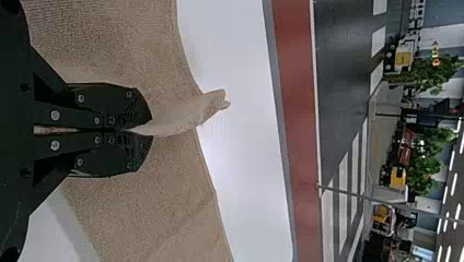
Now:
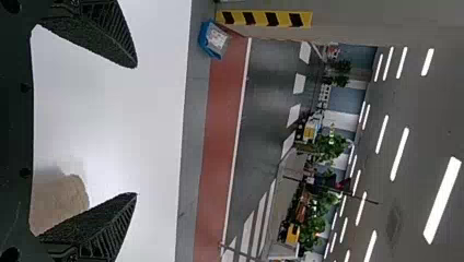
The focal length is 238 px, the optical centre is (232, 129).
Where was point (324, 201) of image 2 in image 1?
[434, 139]
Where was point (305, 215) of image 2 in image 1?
[411, 157]
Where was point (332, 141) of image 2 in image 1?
[437, 62]
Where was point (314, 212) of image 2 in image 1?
[422, 153]
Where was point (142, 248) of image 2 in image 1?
[240, 91]
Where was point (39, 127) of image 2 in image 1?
out of view
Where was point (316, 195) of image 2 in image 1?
[422, 134]
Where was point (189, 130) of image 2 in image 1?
hidden
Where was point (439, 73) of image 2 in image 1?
out of view
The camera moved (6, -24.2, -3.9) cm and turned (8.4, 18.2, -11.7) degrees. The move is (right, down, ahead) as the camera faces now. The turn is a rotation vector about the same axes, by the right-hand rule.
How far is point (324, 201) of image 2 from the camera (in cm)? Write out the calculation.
In image 1: (434, 139)
Lens distortion: small
Without the rotation = (434, 139) rotated by (-8.4, -18.2, 11.7) degrees = (324, 197)
Parallax in y = 197 - 201 = -4 px, too small to triangulate
Depth by eye ~ 1224.7 cm
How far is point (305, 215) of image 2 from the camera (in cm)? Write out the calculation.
In image 1: (411, 157)
Lens distortion: small
Without the rotation = (411, 157) rotated by (-8.4, -18.2, 11.7) degrees = (306, 211)
Parallax in y = 211 - 215 = -4 px, too small to triangulate
Depth by eye ~ 1101.5 cm
